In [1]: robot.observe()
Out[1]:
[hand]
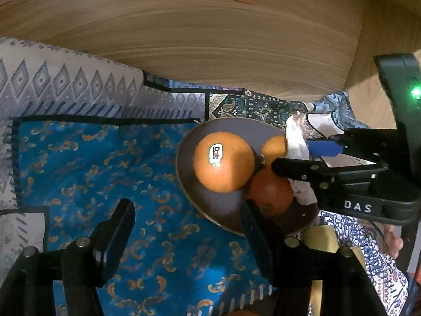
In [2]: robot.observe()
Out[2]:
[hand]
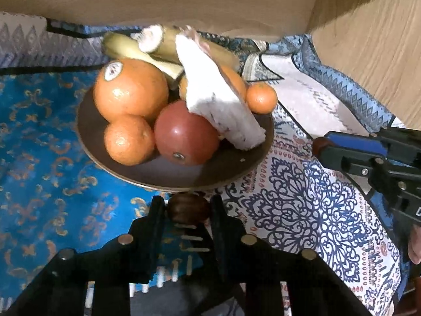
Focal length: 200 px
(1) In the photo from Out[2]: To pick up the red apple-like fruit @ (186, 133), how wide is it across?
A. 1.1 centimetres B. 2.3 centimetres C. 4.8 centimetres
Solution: C
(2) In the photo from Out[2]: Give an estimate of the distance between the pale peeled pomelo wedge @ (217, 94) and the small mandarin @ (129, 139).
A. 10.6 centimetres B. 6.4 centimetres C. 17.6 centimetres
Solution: B
